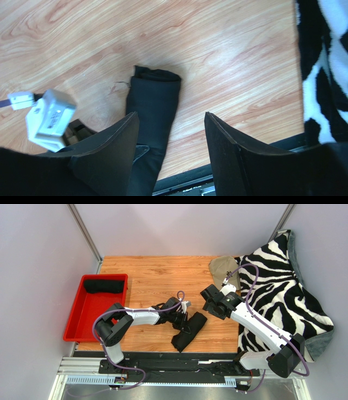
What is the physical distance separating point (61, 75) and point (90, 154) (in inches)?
12.64

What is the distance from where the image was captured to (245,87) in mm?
287

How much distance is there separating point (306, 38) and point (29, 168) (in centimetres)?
32.7

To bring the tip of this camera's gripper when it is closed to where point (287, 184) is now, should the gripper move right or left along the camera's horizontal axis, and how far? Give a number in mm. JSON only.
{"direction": "right", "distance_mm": 32}

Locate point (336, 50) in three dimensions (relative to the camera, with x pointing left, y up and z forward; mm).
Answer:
(-208, 60, 220)

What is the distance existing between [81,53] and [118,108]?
119 millimetres

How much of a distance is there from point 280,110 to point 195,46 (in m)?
0.176

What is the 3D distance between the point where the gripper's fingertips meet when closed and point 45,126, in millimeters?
135

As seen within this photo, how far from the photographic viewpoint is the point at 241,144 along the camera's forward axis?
7.9 centimetres

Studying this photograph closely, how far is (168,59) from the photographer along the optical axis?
29.3 centimetres

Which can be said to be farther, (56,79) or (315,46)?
(56,79)

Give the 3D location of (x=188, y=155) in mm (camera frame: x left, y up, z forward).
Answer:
(-32, -111, 335)

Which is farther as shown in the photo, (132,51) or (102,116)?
(102,116)

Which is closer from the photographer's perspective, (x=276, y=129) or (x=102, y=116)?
(x=276, y=129)

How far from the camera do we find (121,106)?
327mm

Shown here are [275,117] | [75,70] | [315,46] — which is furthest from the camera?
[75,70]

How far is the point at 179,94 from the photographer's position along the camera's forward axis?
306 mm

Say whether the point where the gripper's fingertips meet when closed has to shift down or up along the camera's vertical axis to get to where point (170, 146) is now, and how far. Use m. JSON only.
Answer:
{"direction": "down", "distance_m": 0.077}

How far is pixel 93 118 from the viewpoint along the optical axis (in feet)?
1.123

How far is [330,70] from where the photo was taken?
0.782 ft

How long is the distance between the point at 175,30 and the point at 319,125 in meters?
0.278

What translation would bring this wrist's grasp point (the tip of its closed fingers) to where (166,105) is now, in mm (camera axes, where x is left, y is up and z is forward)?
(8, 5, 125)

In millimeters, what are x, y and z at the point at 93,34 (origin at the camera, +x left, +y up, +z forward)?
(133, 108, 298)

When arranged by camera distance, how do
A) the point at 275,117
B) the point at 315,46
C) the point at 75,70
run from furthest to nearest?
1. the point at 75,70
2. the point at 275,117
3. the point at 315,46

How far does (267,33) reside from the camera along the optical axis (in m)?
0.262

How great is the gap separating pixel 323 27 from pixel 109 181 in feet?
1.038

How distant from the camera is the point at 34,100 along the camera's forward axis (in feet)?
0.646
